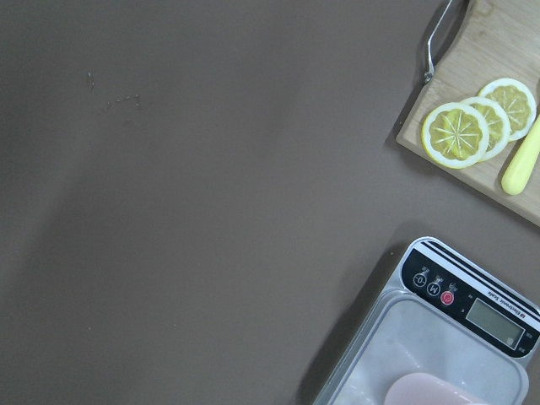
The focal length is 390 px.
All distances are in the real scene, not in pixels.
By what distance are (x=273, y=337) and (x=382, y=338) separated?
9.3 cm

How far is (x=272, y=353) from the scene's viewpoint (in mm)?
346

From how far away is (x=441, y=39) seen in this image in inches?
14.57

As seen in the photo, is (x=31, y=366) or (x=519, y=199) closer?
(x=31, y=366)

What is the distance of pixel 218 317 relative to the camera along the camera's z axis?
13.53 inches

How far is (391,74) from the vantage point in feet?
1.20

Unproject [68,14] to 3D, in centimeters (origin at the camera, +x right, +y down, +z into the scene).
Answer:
(-17.8, -16.8, 34.5)

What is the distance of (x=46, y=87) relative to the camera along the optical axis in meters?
0.34

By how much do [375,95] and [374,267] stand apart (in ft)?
0.52

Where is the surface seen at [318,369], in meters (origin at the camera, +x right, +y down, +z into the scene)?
(0.043, 0.147, 0.349)

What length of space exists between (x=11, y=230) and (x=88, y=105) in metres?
0.13

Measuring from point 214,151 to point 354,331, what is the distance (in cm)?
19.8

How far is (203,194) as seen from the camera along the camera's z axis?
0.35 meters

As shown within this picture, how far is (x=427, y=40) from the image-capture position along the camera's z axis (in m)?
0.37

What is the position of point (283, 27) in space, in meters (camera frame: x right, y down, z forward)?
(0.012, -0.163, 0.360)

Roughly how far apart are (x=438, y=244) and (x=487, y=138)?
10.2 cm

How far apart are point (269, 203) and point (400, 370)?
17.5 centimetres

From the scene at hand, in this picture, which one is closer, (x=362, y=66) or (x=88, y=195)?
(x=88, y=195)

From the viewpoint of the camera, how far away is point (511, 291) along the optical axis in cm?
34.6

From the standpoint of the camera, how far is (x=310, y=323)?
350 mm
